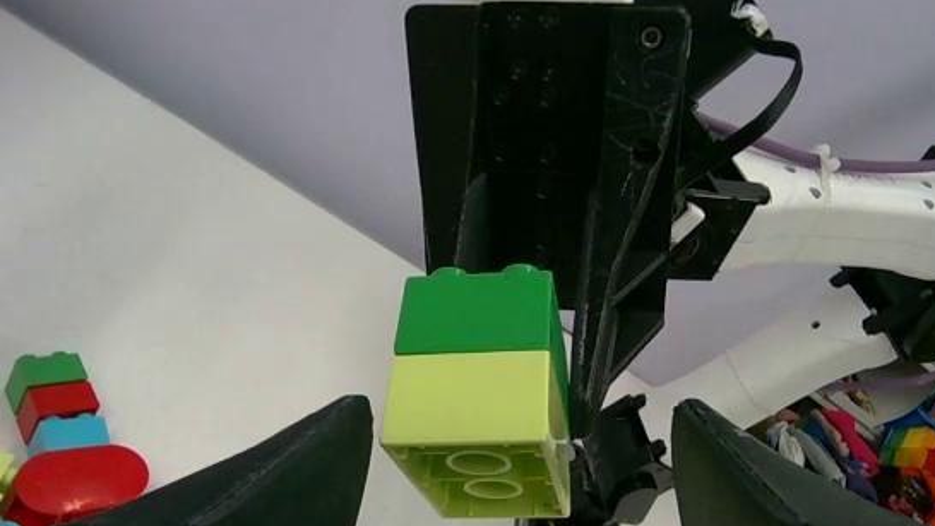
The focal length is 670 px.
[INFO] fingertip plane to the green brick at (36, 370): 0.14 metres
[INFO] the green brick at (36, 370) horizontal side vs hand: left
